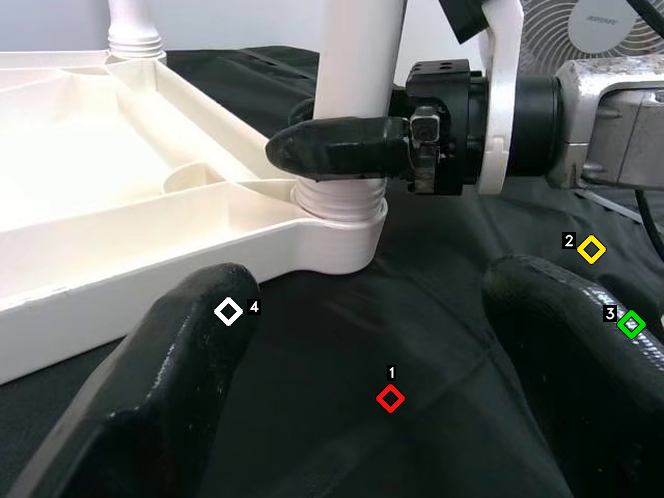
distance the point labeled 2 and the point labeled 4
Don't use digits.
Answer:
two hundred ninety-two millimetres
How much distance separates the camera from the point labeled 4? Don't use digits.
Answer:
eighty-two millimetres
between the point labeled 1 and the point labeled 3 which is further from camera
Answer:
the point labeled 1
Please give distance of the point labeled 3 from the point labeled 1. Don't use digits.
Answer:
one hundred forty millimetres
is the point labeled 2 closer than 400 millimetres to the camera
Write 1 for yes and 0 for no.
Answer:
1
